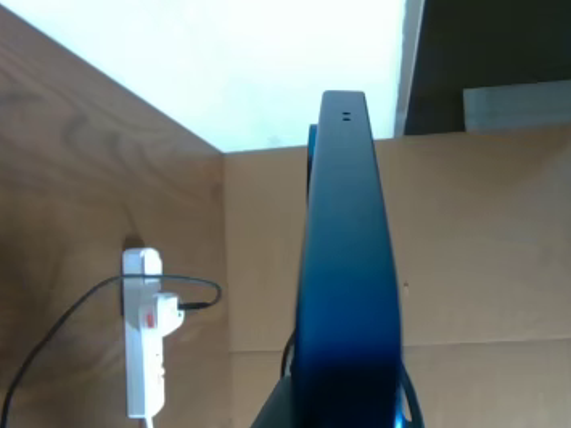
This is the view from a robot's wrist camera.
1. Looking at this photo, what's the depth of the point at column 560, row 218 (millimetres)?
Estimated at 947 mm.
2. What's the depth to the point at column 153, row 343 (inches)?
I'd say 26.6 in.
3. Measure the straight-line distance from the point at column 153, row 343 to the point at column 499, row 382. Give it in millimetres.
They're about 648 mm apart.
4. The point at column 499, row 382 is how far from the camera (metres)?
It's roughly 0.946 m from the lens.
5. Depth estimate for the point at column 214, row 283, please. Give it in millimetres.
Its depth is about 1000 mm.
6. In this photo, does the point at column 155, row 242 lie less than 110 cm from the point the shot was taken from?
yes
